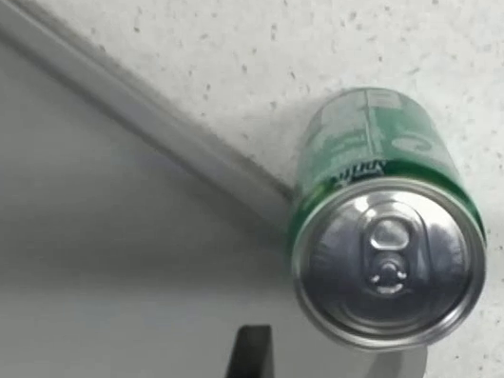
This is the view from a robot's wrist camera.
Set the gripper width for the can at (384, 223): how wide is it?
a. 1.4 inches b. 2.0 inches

b

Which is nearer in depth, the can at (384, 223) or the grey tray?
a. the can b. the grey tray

a

